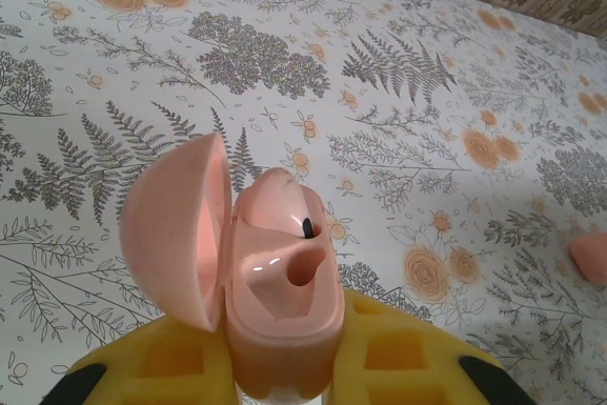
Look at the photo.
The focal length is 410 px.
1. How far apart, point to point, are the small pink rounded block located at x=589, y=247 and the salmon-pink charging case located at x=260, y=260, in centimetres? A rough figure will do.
42 cm
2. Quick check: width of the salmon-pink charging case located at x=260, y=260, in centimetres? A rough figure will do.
4 cm
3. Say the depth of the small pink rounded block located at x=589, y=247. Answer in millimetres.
374 mm
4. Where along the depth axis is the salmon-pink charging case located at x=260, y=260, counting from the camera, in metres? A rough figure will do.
0.08 m
